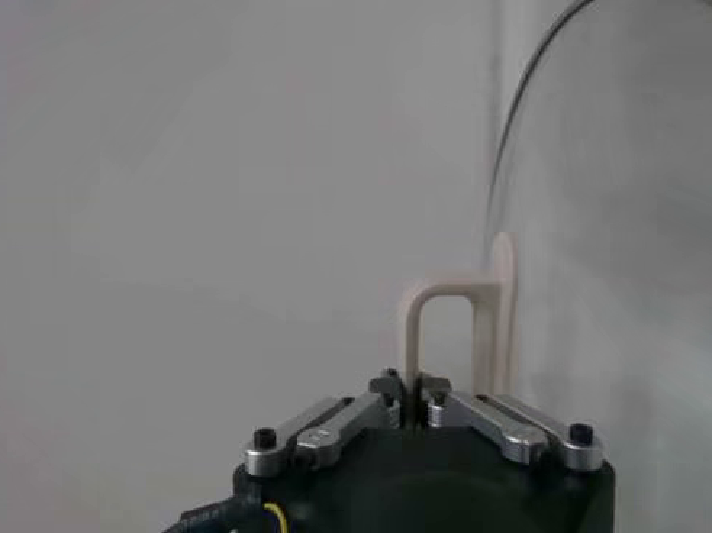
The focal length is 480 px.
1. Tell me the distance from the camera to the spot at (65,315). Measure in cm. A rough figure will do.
53 cm.
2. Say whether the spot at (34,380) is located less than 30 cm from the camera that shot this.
No.
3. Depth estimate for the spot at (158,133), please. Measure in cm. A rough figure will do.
48 cm.
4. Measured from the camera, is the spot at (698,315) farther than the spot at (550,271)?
No.
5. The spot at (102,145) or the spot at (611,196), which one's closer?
The spot at (611,196).
